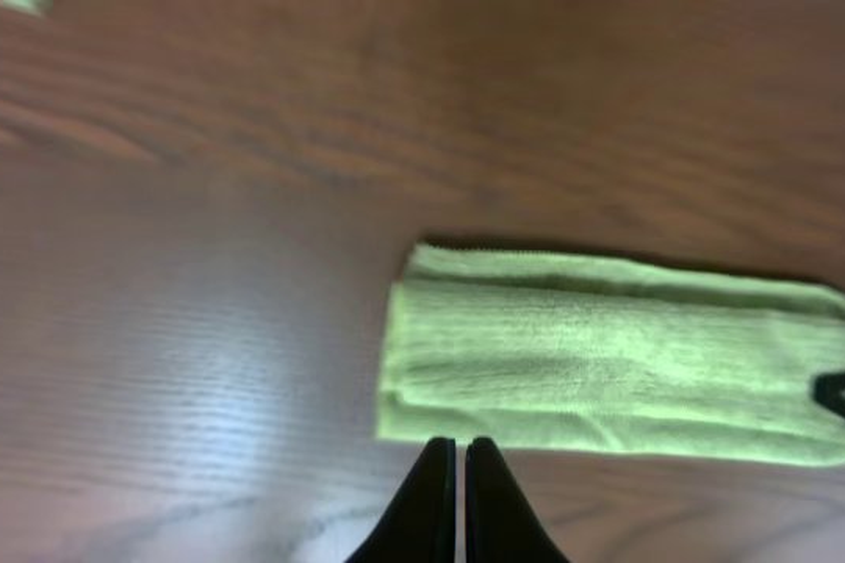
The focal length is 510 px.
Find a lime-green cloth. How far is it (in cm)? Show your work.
Location: (559, 351)
Opposite edges: (633, 453), (645, 264)
Apparent size = √((645 − 633)² + (453 − 264)²) = 189 px
True size ≈ 12.0 cm
Depth = focal length × true size ÷ apparent size = 510 × 12.0 ÷ 189 = 32.4 cm
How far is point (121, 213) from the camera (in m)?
0.251
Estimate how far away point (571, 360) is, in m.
0.306
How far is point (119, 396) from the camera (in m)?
0.265
